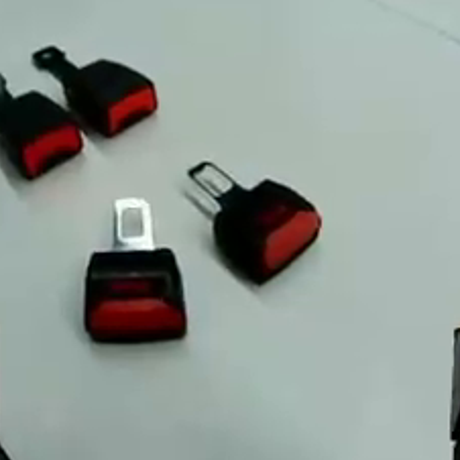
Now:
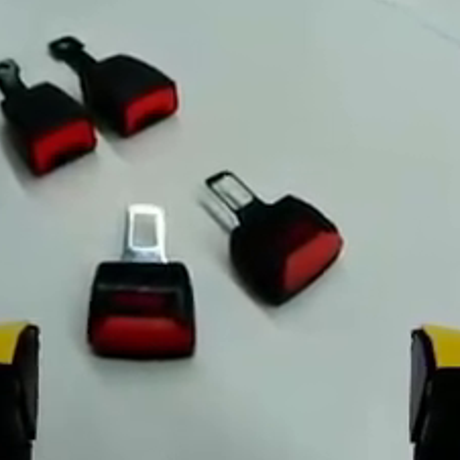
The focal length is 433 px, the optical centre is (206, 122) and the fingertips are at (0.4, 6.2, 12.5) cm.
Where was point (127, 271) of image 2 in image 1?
[117, 260]
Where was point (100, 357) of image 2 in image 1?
[96, 341]
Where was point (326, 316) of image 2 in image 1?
[310, 292]
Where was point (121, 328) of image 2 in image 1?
[114, 313]
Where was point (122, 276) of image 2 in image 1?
[113, 265]
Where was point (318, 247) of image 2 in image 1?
[297, 226]
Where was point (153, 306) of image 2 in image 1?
[143, 291]
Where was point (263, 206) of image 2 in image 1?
[243, 192]
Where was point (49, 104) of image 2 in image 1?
[36, 112]
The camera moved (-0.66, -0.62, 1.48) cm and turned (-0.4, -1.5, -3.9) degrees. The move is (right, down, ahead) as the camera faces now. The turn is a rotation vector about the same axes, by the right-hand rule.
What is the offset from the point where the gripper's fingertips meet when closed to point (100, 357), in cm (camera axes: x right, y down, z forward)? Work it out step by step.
In image 1: (96, 341)
Lens distortion: too large to triangulate
Estimated depth ≈ 18.7 cm
Right of the camera ≈ -5.2 cm
Down from the camera ≈ 11.6 cm
From the fingertips = (right, down, depth) − fingertips = (-5.2, 11.6, 18.7) − (0.4, 6.2, 12.5) = (-5.6, 5.4, 6.2) cm
Between the fingers? no
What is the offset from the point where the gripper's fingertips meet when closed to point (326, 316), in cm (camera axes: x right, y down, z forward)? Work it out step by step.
In image 1: (310, 292)
Lens distortion: too large to triangulate
Estimated depth ≈ 21.0 cm
Right of the camera ≈ 6.5 cm
Down from the camera ≈ 10.5 cm
From the fingertips = (right, down, depth) − fingertips = (6.5, 10.5, 21.0) − (0.4, 6.2, 12.5) = (6.1, 4.3, 8.5) cm
Between the fingers? no
